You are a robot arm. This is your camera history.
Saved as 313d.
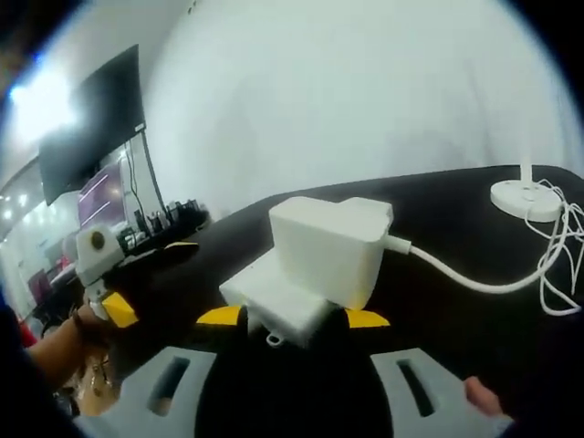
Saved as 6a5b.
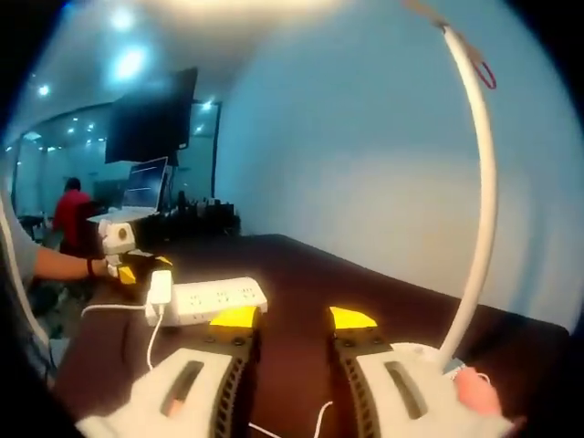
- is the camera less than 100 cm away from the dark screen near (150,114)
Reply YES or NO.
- YES
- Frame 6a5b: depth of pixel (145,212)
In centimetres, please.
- approx. 62.1 cm
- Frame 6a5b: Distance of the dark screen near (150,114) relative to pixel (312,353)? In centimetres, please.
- approx. 100.1 cm
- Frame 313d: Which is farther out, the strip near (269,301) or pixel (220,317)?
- the strip near (269,301)
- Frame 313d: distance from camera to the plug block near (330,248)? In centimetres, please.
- approx. 9.0 cm
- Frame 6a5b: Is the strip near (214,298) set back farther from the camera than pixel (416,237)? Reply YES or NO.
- NO
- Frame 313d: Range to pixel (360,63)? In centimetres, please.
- approx. 39.4 cm
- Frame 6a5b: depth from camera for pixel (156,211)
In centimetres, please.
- approx. 63.6 cm
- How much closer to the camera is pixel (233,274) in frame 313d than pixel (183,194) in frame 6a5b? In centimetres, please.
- 112.9 cm
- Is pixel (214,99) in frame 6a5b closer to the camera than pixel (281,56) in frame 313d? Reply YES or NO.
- NO
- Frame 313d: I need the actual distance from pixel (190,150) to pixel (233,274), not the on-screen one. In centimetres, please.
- approx. 122.5 cm
